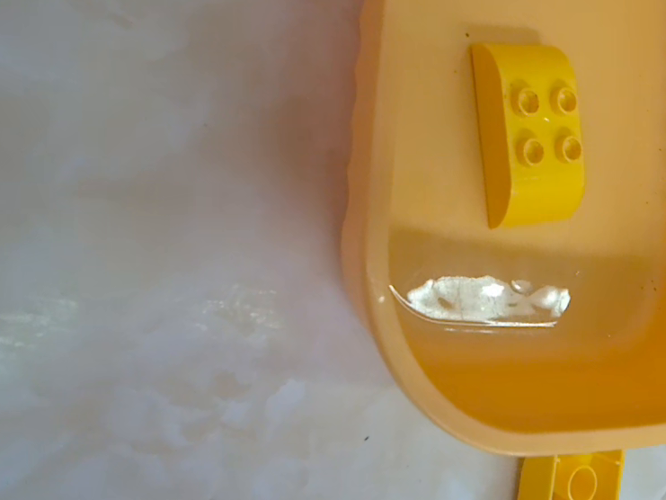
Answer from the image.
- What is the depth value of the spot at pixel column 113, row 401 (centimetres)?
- 19.2 centimetres
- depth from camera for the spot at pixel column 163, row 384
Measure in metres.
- 0.194 metres
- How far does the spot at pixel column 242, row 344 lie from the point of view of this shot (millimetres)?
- 199 millimetres
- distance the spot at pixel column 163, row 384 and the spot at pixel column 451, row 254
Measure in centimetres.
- 9.2 centimetres
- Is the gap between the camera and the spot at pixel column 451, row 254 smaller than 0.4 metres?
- yes
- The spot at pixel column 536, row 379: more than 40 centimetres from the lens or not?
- no
